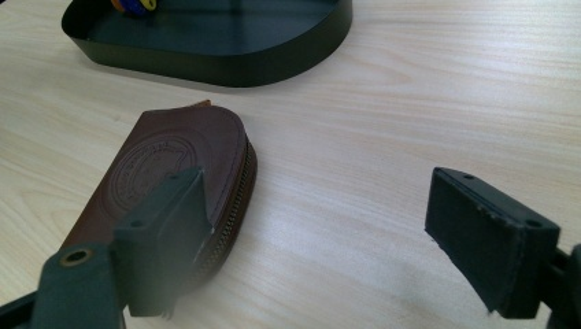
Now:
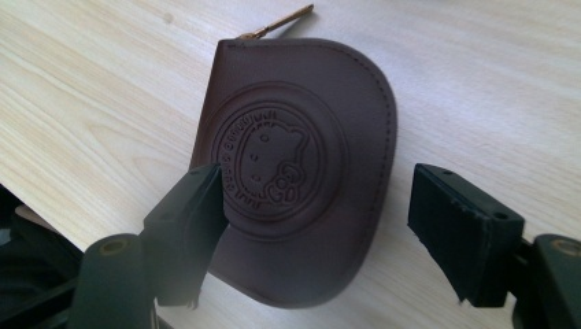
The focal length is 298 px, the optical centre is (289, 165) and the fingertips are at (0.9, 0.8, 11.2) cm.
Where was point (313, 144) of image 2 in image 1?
[189, 156]
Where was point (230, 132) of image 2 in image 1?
[133, 158]
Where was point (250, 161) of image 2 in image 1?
[143, 173]
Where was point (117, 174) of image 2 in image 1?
[29, 228]
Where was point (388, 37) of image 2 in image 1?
[256, 115]
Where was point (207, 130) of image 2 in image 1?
[116, 160]
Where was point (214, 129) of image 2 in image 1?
[122, 158]
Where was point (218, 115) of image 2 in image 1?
[127, 150]
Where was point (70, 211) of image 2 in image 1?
out of view
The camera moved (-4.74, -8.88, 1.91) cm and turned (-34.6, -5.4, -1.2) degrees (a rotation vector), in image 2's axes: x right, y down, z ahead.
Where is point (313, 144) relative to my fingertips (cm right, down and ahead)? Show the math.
In image 1: (189, 156)
Lens distortion: small
With the camera's turn undone = (189, 156) rotated by (34.6, 5.4, 1.2) degrees = (203, -53)
Shift in y = -53 − 144 = -197 px
Pixels from centre = -53 − 165 = -218 px
Depth = (focal length × move down − pixels from centre × move ahead) ÷ shift = (298 × (-8.88) − (-218) × 1.91) ÷ (-197) = (-2646.24 − (-416.38)) ÷ (-197) = -2229.86 ÷ (-197) = 11.3 cm
Right of the camera = (x − centre x) × depth ÷ focal length = (313 − 289) × 11.3 ÷ 298 = 0.9 cm
Down from the camera = (y − centre y) × depth ÷ focal length = (144 − 165) × 11.3 ÷ 298 = -0.8 cm
Offset = (right, down, depth) − fingertips = (0.9, -0.8, 11.3) − (0.9, 0.8, 11.2) = (0.0, -1.6, 0.1) cm
Is that point where the fingertips would close? maybe
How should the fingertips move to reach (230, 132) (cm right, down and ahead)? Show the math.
In image 1: (133, 158)
Lens distortion: small
With the camera's turn undone = (133, 158) rotated by (34.6, 5.4, 1.2) degrees = (139, -49)
Shift in y = -49 − 132 = -181 px
Pixels from centre = -49 − 165 = -214 px
Depth = (focal length × move down − pixels from centre × move ahead) ÷ shift = (298 × (-8.88) − (-214) × 1.91) ÷ (-181) = (-2646.24 − (-408.74)) ÷ (-181) = -2237.5 ÷ (-181) = 12.4 cm
Right of the camera = (x − centre x) × depth ÷ focal length = (230 − 289) × 12.4 ÷ 298 = -2.5 cm
Down from the camera = (y − centre y) × depth ÷ focal length = (132 − 165) × 12.4 ÷ 298 = -1.4 cm
Offset = (right, down, depth) − fingertips = (-2.5, -1.4, 12.4) − (0.9, 0.8, 11.2) = (-3.4, -2.2, 1.2) cm
Is that point where the fingertips would close? no
